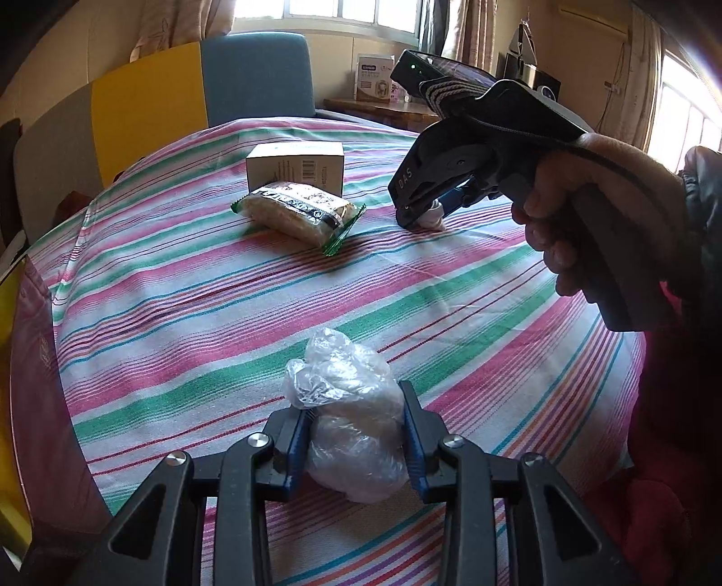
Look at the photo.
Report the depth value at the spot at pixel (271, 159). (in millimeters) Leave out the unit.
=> 231
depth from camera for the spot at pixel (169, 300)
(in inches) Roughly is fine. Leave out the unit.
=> 6
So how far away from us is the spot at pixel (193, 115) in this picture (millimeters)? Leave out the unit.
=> 574
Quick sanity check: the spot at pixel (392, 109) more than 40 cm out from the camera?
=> Yes.
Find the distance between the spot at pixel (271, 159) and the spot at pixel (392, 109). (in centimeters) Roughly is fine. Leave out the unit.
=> 79
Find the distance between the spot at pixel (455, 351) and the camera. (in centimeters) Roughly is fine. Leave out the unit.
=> 15
